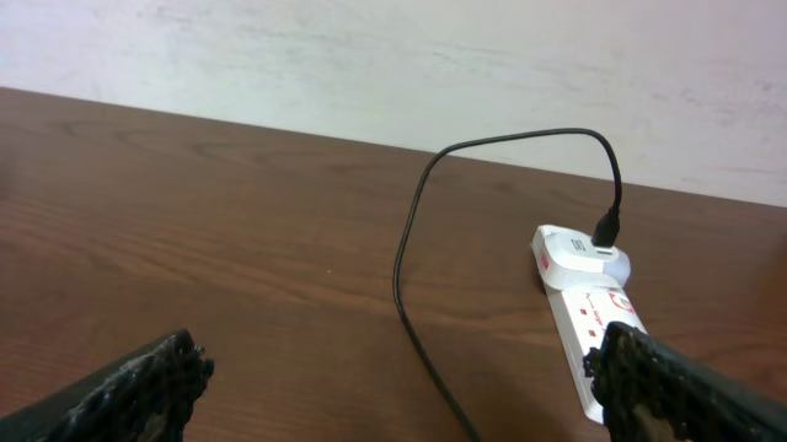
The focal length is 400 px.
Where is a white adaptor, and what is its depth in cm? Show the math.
Pixel: (583, 269)
Endpoints: (558, 328), (631, 305)
Apparent size = √((631 - 558)² + (328 - 305)²) = 77 px
True size ≈ 6.3 cm
Distance from the camera = focal length × true size / apparent size = 400 × 6.3 / 77 = 32.7 cm
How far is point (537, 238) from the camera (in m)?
0.387
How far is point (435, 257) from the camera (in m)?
0.395
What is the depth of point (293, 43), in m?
0.561
